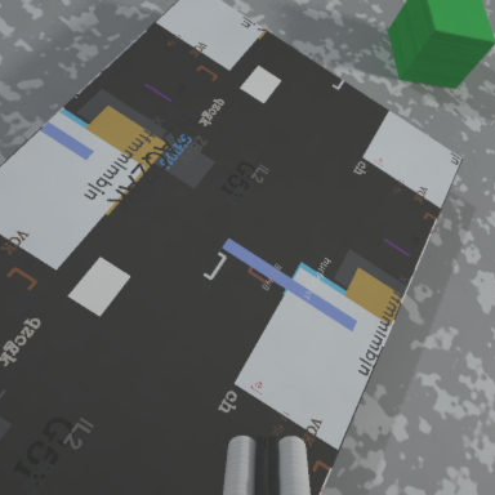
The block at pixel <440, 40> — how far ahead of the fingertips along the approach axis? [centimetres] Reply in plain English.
The block at pixel <440, 40> lies ahead of the gripper tips, along the gripper axis, by 17.4 centimeters.

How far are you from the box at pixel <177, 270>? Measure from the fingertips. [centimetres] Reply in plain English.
The Euclidean distance from the gripper fingertips to the box at pixel <177, 270> is 7.5 centimeters.

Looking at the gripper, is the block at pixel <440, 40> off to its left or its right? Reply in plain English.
Relative to the end effector, the block at pixel <440, 40> falls on the right.

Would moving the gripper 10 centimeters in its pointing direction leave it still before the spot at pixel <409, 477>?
Nope.

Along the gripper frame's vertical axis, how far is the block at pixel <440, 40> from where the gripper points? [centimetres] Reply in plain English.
In the gripper's frame, the block at pixel <440, 40>'s up/down displacement from the approach line is 8.9 centimeters up.

